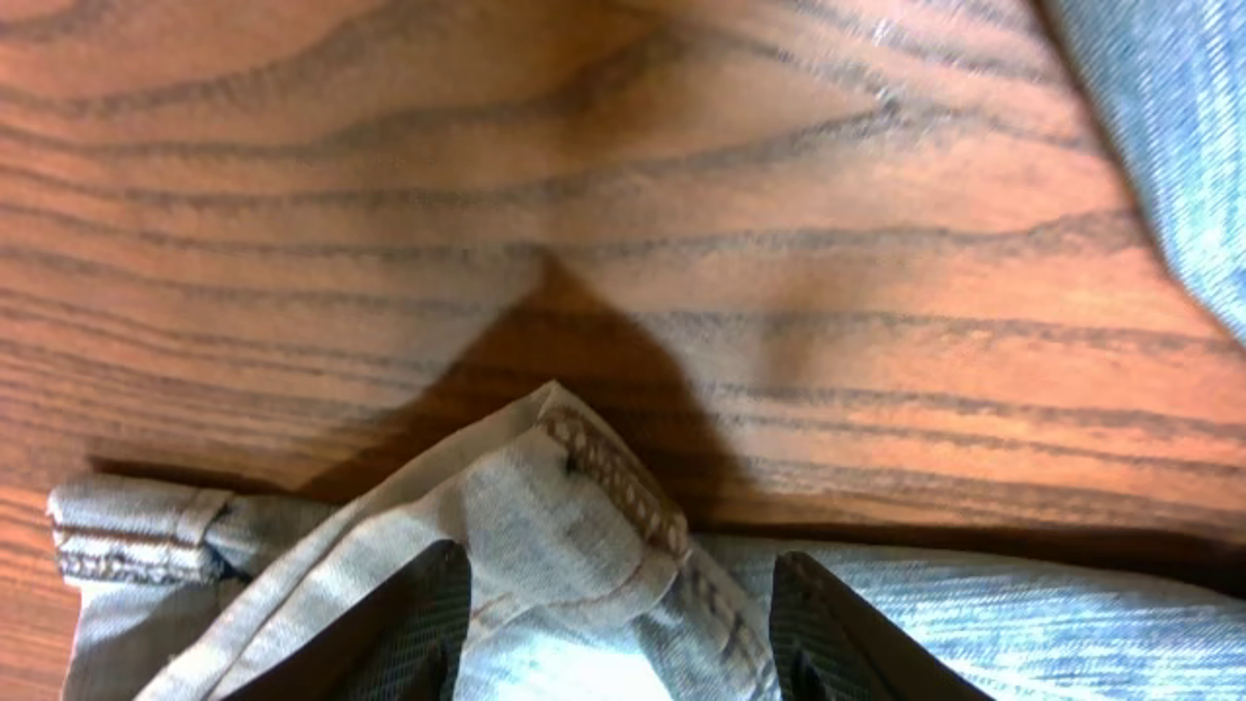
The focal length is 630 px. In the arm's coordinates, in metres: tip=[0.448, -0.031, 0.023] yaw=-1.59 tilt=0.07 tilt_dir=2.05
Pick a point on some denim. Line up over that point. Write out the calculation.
Denim: at (1157, 49)
Spot straight below the gripper: (618, 575)
Gap right in the image ≈ 0.065 m
Gap up in the image ≈ 0.071 m
Image right, in the arm's axes = (cos(yaw), sin(yaw)) = (cos(-1.59), sin(-1.59)) = (-0.019, -1.000)
Image up, in the arm's axes = (-sin(yaw), cos(yaw)) = (1.000, -0.019)
Move = gap right · image right + gap up · image up = 0.065 · (-0.019, -1.000) + 0.071 · (1.000, -0.019) = (0.070, -0.066) m
New position = tip + move = (0.448, -0.031) + (0.070, -0.066) = (0.518, -0.097) m
Distance to move = √(0.070² + (-0.066)²) = 0.096 m
Already lined up (within 0.02 m)? 0.096 ≥ 0.02, so no
